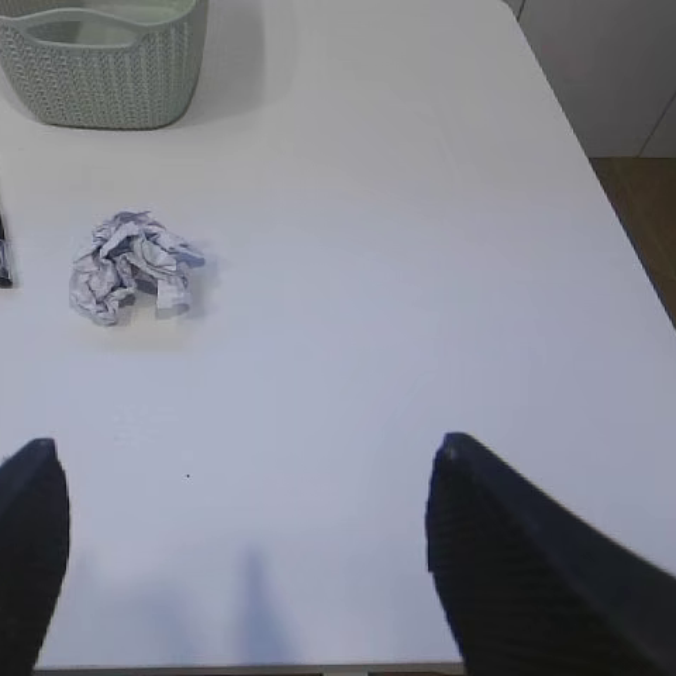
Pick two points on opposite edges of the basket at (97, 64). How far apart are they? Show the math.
True size ~ 13.6 cm
Edge pixels: (2, 64), (199, 64)
Apparent size = 199 - 2 = 197 px
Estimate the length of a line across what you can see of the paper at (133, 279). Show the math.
True size ~ 6.7 cm
Edge pixels: (104, 324), (167, 229)
Apparent size = sqrt((167 - 104)**2 + (324 - 229)**2) = 114 px
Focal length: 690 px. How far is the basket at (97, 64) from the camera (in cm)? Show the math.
Depth = focal length * true size / apparent size = 690 * 13.6 / 197 = 47.6 cm
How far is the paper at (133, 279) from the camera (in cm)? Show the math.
Depth = focal length * true size / apparent size = 690 * 6.7 / 114 = 40.6 cm
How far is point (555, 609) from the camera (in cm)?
7.5
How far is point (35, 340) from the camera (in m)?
0.403
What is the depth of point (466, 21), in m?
0.630
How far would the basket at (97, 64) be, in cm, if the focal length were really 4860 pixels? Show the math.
Depth = focal length * true size / apparent size = 4860 * 13.6 / 197 = 335.5 cm
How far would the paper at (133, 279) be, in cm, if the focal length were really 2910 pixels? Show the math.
Depth = focal length * true size / apparent size = 2910 * 6.7 / 114 = 171.0 cm
